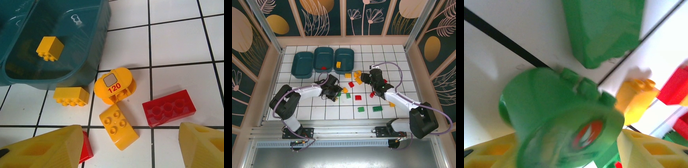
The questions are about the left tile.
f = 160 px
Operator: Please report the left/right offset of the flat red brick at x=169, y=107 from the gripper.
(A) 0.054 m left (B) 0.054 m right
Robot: (B) 0.054 m right
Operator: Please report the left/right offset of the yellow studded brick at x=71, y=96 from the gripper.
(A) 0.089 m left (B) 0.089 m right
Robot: (A) 0.089 m left
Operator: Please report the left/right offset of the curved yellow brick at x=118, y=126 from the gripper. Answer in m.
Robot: 0.013 m left.
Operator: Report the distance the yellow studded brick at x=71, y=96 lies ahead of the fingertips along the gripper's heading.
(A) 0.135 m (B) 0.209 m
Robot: (A) 0.135 m
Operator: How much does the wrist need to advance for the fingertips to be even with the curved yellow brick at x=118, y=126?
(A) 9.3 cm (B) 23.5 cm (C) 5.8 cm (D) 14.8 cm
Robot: (A) 9.3 cm
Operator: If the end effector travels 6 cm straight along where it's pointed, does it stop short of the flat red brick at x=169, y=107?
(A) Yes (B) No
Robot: (A) Yes
